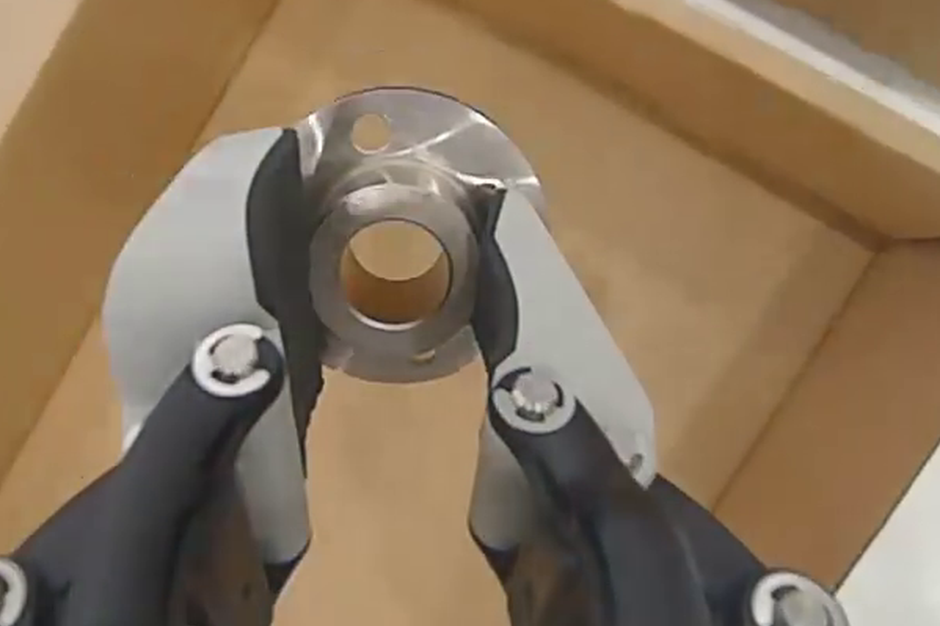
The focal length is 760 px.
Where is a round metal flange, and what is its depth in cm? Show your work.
Location: (419, 159)
Edges: (413, 88), (436, 376)
Span in pixels = √((436 - 413)² + (376 - 88)²) = 289 px
Real span ≈ 5.2 cm
Distance from the camera = focal length · real span / span in pixels = 760 · 5.2 / 289 = 13.7 cm
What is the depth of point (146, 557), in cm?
7.0
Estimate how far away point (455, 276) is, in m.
0.127
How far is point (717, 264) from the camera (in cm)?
22.0
